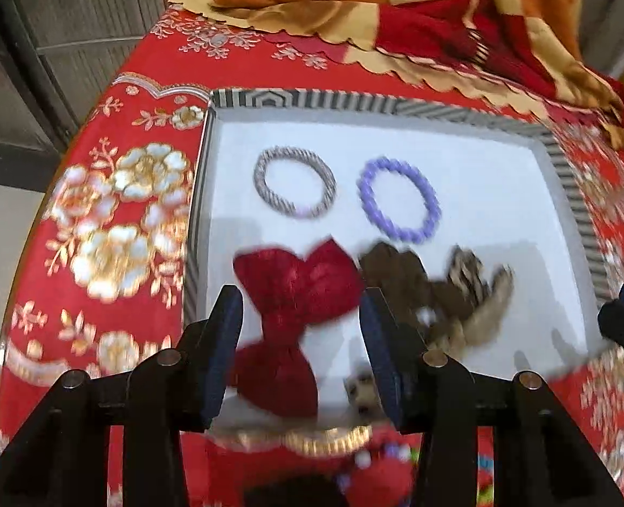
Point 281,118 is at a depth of 25.0 centimetres.
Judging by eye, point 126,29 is 56.7 centimetres from the camera.
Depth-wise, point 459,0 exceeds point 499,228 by 5.8 centimetres.
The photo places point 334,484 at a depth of 15.7 centimetres.
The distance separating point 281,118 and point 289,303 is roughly 15.1 centimetres.
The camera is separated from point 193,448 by 16.9 centimetres.
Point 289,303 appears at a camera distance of 18.5 centimetres.
